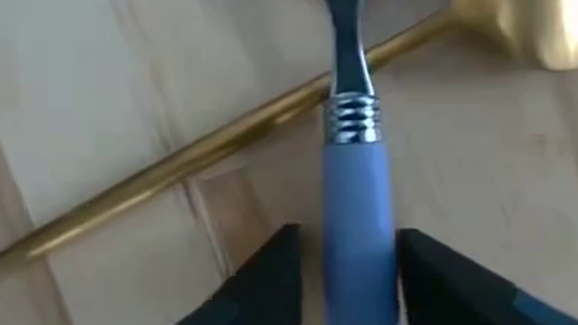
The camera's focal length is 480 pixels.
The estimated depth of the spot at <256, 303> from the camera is 7 centimeters.
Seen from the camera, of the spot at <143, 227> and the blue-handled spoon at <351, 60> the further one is the spot at <143, 227>.
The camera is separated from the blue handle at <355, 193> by 9 centimeters.
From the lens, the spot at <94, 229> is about 12 centimeters away.
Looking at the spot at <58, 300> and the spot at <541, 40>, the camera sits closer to the spot at <541, 40>.
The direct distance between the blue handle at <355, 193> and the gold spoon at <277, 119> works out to 3 centimeters.
